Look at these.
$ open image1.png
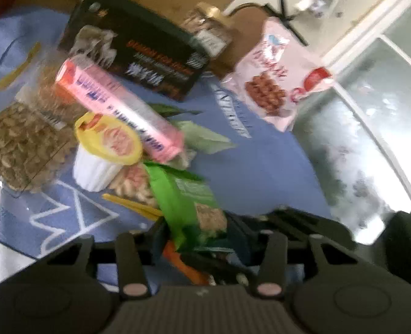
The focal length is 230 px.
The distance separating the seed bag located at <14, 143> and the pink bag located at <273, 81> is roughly 524 mm.
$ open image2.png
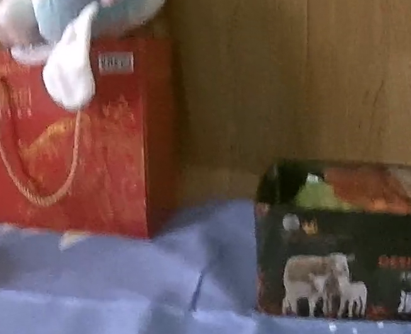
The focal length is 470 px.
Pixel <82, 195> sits 450 mm from the camera.
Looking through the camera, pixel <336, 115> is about 517 mm away.
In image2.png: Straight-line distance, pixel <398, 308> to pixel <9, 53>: 410 mm.
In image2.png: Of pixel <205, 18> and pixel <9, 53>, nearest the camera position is pixel <9, 53>.
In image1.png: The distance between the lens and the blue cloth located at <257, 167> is 351 mm.
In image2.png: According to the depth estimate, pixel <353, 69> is 497 mm from the camera.
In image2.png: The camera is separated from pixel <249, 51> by 509 mm.
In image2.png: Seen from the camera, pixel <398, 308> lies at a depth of 291 mm.
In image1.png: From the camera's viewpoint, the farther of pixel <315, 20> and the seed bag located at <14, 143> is pixel <315, 20>.
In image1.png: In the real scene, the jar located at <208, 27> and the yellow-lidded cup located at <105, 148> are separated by 347 mm, point to point.
